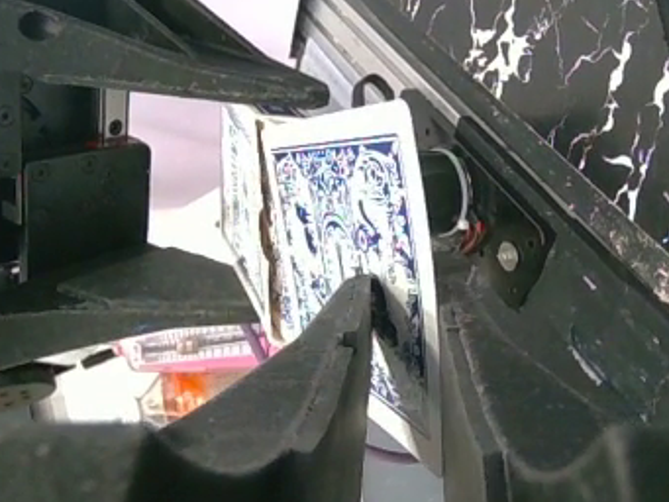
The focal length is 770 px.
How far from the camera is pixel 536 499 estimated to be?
4.8cm

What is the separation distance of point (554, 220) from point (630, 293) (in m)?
0.07

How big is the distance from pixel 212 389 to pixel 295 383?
735mm

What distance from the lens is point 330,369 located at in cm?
9.8

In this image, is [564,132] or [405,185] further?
[564,132]

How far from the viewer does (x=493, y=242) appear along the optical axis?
1.762 ft

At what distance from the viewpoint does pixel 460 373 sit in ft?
0.33

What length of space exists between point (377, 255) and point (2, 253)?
0.505 ft

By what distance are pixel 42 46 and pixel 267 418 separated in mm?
163

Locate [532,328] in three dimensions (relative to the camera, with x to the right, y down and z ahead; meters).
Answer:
(0.134, 0.052, 0.515)

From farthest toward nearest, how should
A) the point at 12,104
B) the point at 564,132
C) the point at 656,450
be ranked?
the point at 564,132 → the point at 12,104 → the point at 656,450

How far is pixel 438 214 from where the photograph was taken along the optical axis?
54.3 centimetres

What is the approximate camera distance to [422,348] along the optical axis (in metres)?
0.14

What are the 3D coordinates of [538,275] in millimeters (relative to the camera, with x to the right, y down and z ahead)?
(136, 16, 503)

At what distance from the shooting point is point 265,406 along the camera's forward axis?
86 mm

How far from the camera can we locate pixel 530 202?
0.50 metres

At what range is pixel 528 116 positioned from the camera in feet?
1.60

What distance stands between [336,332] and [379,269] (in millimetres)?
43

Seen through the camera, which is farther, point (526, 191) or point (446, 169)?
point (446, 169)

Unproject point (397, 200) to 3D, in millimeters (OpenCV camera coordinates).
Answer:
(12, -9, 143)

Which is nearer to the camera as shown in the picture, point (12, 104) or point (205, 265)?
point (12, 104)

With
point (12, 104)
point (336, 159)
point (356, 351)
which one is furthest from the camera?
point (12, 104)

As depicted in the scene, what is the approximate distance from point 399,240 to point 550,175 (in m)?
0.36
